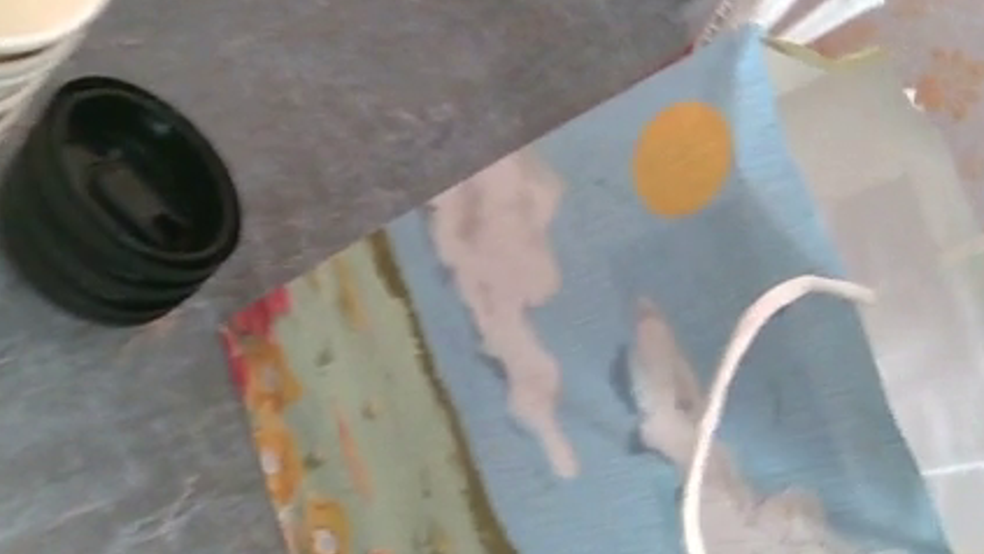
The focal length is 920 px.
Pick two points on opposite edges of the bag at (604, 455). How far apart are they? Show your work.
Real size ~ 25.7 cm
Opposite edges: (292, 551), (915, 361)
Apparent size = sqrt((915 - 292)**2 + (551 - 361)**2) = 651 px
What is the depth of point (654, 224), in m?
0.248
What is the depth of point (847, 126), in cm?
29.6
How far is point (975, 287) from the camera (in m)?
0.295
